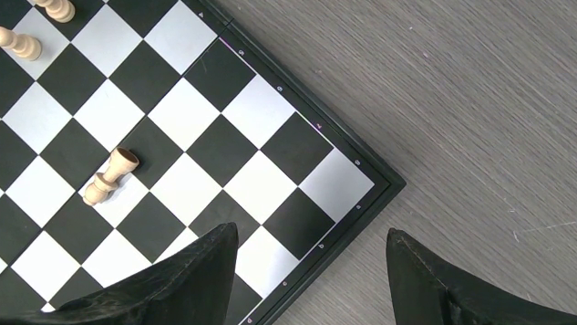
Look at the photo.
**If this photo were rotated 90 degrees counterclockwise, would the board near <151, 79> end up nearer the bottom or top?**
Bottom.

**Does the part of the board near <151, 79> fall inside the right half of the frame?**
No.

